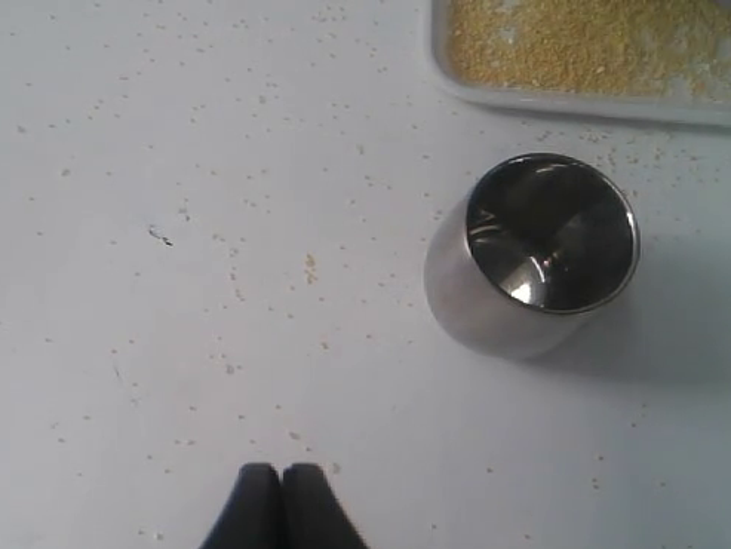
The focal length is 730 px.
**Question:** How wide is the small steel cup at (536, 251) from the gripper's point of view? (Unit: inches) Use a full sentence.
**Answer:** The span of the small steel cup at (536, 251) from edge to edge is 3.4 inches.

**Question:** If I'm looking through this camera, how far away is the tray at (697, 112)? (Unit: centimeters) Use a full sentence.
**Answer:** The distance from the camera to the tray at (697, 112) is 37.0 centimeters.

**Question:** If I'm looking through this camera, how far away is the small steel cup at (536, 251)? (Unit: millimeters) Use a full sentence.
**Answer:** The camera sees the small steel cup at (536, 251) at a depth of 336 millimeters.

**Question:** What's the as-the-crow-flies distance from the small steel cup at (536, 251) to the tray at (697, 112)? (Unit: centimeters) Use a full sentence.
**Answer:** The segment joining the small steel cup at (536, 251) and the tray at (697, 112) has a length of 12.3 centimeters.

